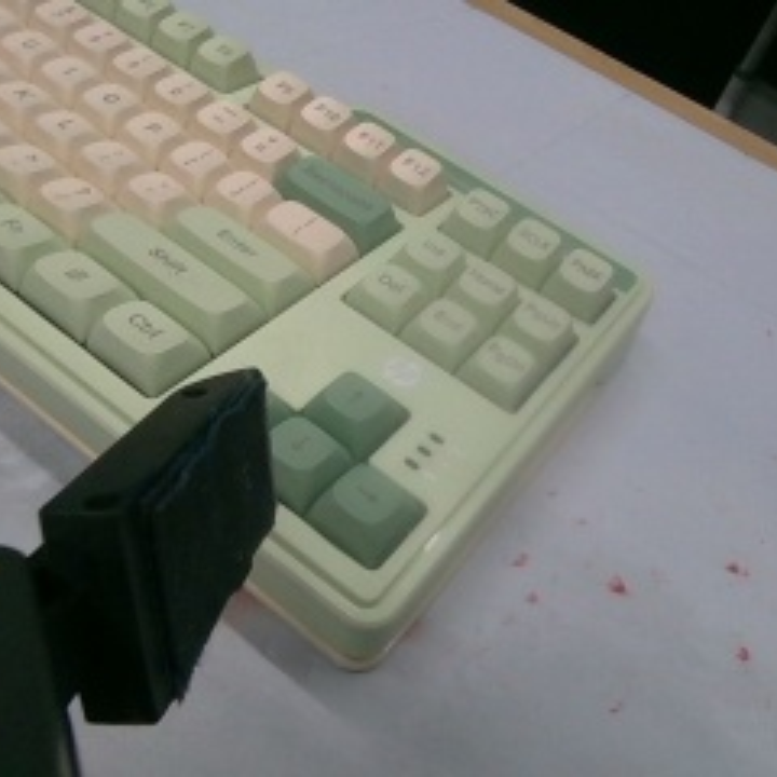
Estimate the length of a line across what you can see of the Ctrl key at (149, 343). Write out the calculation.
Physical span: about 1.7 cm
Opposite edges: (123, 377), (170, 318)
Span in the image = sqrt((170 - 123)^2 + (377 - 318)^2) = 75 px
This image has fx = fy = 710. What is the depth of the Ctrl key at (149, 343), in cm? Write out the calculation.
Depth = focal length * physical span / span in the image = 710 * 1.7 / 75 = 16.1 cm
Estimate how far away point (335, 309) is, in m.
0.192
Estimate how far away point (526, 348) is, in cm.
19.5
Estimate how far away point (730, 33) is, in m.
1.508
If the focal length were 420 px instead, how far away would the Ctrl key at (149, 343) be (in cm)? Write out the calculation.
Depth = focal length * physical span / span in the image = 420 * 1.7 / 75 = 9.5 cm
